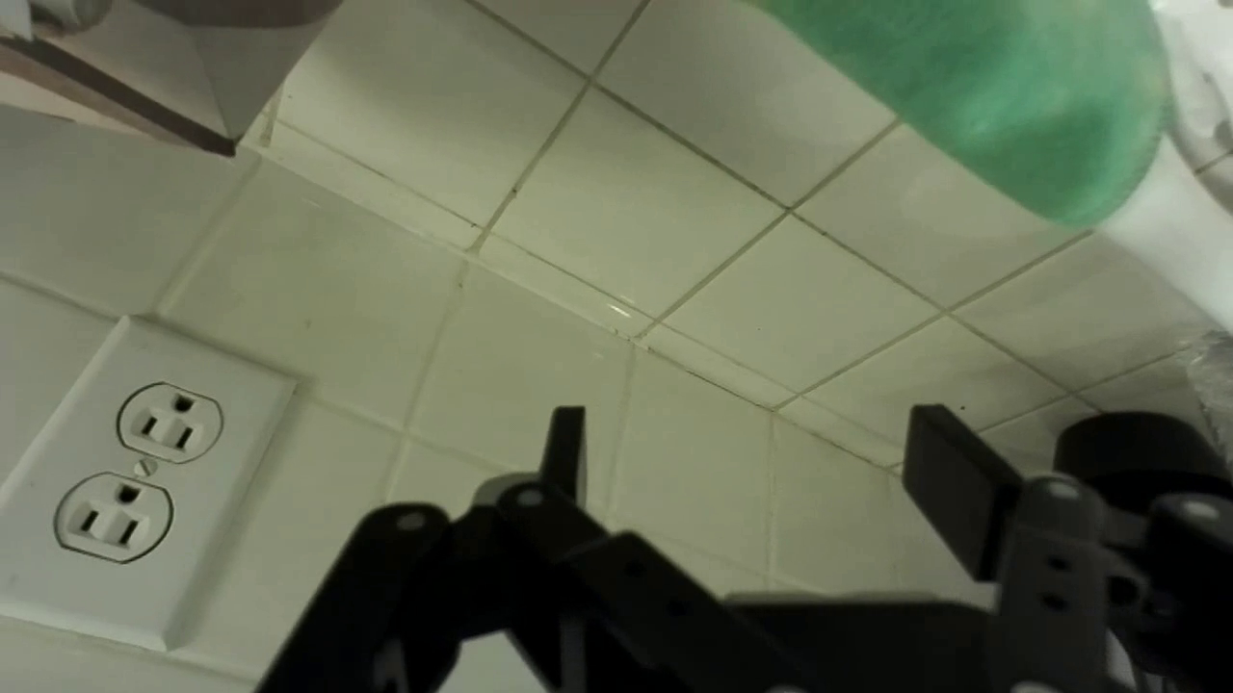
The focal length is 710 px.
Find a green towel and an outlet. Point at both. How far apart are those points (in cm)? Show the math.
Green towel: at (1025, 80), depth: about 14.2 cm
Outlet: at (169, 424), depth: about 27.0 cm
Gap in the image plane: about 26.7 cm
Depth gap = 27.0 - 14.2 = 12.8 cm
Distance = sqrt(gap in the image plane^2 + depth gap^2) = sqrt(26.7^2 + 12.8^2) = 29.6 cm
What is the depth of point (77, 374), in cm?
26.4
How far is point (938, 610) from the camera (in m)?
0.094
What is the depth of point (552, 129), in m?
0.312
